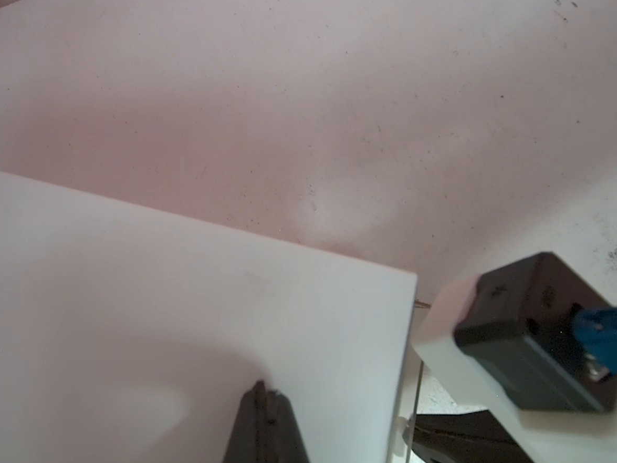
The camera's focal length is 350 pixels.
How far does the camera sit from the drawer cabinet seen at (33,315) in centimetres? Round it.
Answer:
9
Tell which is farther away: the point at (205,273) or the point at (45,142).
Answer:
point at (45,142)
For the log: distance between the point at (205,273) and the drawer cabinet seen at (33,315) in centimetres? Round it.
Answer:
5
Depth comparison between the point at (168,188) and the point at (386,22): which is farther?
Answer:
point at (386,22)
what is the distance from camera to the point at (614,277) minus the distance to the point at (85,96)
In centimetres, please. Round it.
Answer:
5
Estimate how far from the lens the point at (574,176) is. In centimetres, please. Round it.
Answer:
28
